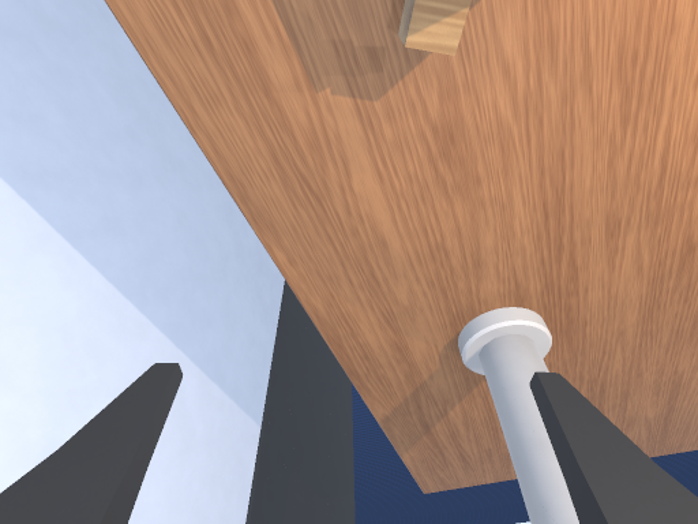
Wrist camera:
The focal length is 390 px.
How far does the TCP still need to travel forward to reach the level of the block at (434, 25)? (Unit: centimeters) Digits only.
17.4
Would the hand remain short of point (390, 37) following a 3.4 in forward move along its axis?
yes
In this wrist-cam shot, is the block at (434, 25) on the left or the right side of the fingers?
right
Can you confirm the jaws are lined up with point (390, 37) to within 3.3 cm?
no
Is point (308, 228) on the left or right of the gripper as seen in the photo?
left
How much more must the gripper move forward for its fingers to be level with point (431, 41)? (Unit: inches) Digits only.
6.9
